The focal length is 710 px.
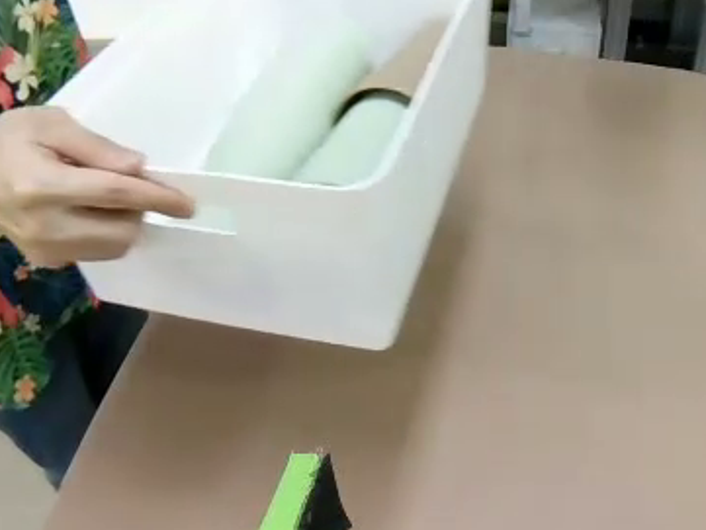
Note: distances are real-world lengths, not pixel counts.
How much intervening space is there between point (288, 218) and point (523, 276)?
14.57 inches

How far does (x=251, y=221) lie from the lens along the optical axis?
0.413 meters

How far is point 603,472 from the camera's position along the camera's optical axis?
0.547 meters

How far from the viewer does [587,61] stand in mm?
988

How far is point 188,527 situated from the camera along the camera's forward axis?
559mm

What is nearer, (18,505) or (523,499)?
(523,499)

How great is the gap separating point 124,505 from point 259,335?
212mm

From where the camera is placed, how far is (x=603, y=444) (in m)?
0.565

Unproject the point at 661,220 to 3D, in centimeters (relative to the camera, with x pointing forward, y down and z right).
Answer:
(74.1, -5.0, 34.4)

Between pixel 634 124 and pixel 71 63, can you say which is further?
pixel 634 124

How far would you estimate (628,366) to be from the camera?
0.617m

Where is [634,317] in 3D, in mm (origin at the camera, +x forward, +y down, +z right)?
(653, 53, 273)

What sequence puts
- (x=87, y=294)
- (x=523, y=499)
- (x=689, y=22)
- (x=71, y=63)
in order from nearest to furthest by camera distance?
(x=523, y=499)
(x=71, y=63)
(x=87, y=294)
(x=689, y=22)

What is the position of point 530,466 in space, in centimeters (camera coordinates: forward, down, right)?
(56.2, 16.9, 14.4)

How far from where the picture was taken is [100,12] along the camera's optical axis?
130.2 centimetres

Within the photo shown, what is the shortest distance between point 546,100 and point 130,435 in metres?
0.669

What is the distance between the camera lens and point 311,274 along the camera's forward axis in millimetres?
435

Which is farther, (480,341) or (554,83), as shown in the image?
(554,83)

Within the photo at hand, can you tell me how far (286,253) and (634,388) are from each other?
360mm

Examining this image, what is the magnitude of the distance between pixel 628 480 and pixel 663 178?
405mm

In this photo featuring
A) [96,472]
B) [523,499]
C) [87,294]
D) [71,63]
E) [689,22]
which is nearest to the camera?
[523,499]

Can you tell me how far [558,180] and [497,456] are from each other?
368mm

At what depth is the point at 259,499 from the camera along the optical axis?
1.877 ft
